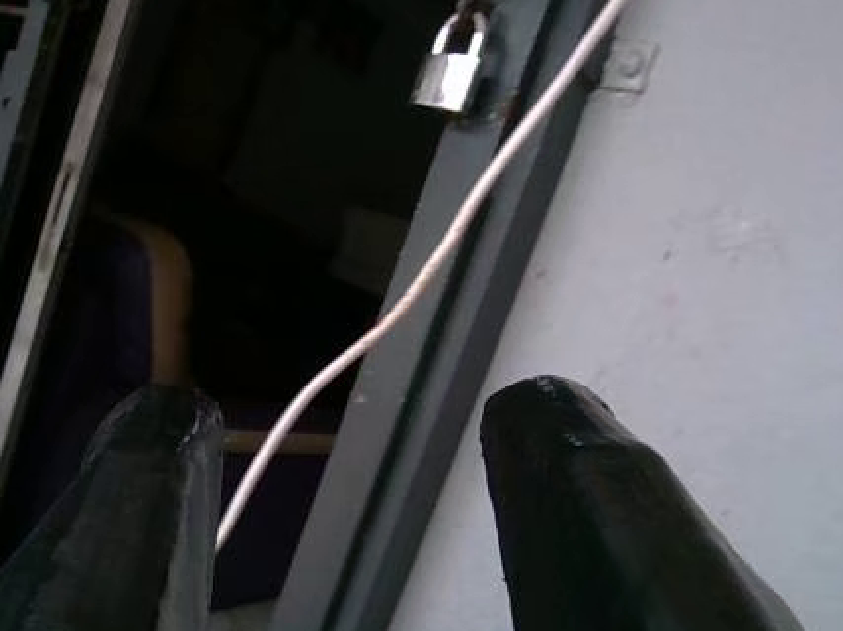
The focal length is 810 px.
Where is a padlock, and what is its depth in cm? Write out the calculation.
Location: (451, 73)
Endpoints: (431, 53), (478, 69)
Span in the image = √((478 - 431)² + (69 - 53)²) = 50 px
Actual span ≈ 3.8 cm
Distance = focal length · actual span / span in the image = 810 · 3.8 / 50 = 61.6 cm
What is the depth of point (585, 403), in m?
0.089
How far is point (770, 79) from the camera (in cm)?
54.5
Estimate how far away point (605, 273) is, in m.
0.610
